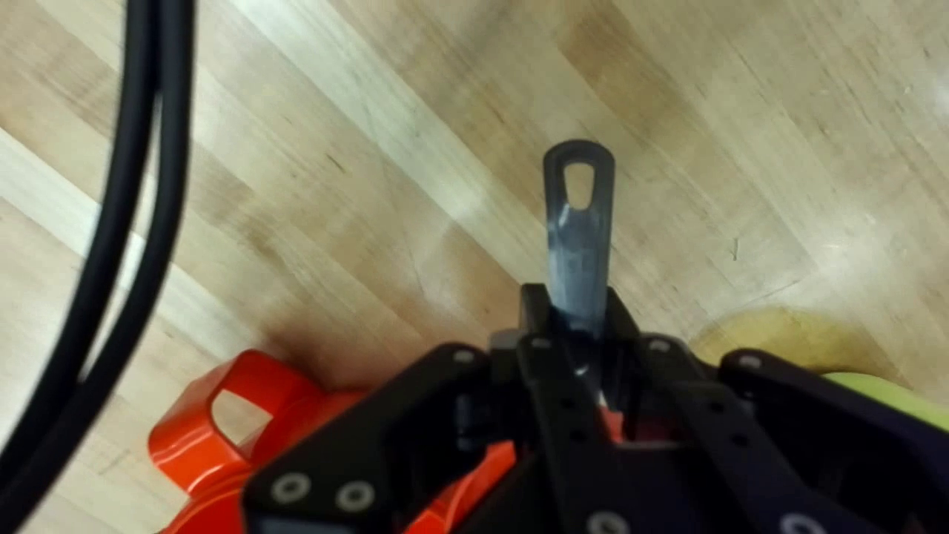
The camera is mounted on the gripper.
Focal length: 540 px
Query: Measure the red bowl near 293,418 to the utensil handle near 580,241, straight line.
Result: 16.8 cm.
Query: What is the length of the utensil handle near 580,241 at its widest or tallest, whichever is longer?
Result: 5.3 cm.
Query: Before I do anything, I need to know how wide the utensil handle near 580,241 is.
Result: 1.7 cm.
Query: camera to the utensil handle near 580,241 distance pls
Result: 14.5 cm.
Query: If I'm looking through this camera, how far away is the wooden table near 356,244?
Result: 24.4 cm.
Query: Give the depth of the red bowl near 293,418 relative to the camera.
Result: 24.7 cm.
